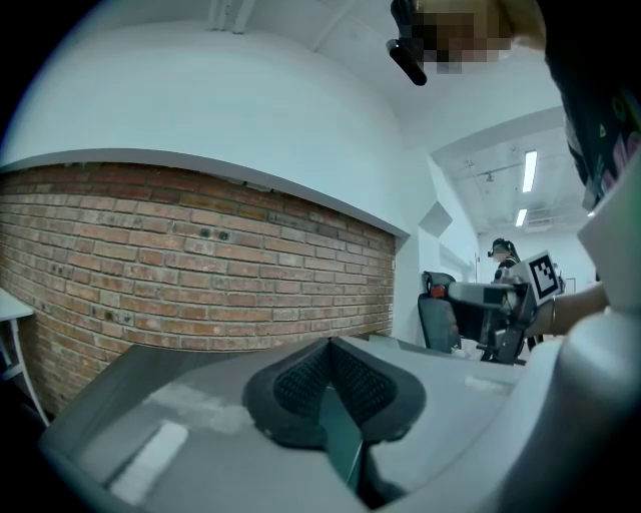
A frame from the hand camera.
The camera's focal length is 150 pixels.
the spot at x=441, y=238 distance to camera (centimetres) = 126
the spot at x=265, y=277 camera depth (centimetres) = 57
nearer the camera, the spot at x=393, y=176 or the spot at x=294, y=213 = spot at x=294, y=213
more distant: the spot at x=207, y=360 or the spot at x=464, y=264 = spot at x=464, y=264
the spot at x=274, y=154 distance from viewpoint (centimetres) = 49
